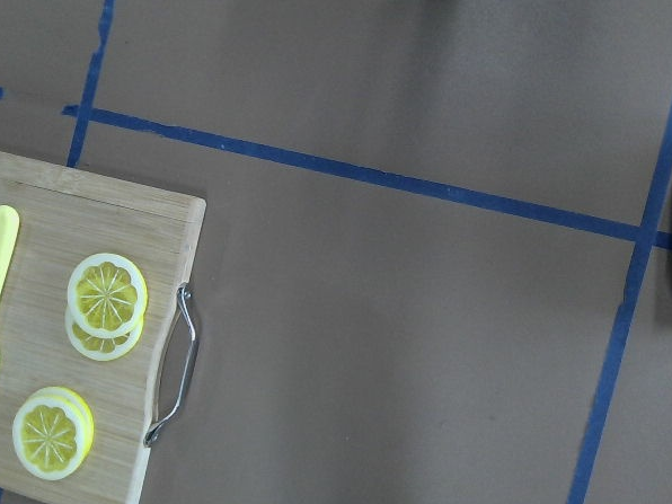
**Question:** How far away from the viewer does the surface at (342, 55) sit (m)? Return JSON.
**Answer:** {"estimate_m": 0.361}

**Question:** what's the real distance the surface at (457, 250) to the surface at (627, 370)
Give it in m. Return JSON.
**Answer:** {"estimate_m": 0.130}

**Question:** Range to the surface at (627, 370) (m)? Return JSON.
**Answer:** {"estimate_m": 0.332}

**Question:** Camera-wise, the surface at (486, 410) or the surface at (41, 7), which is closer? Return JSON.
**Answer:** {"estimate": "surface at (486, 410)"}

